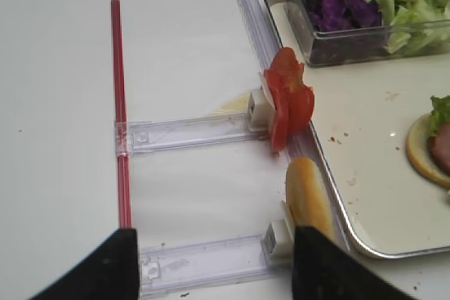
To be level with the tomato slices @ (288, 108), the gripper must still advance 0.218 meters.
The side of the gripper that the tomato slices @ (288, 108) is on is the right.
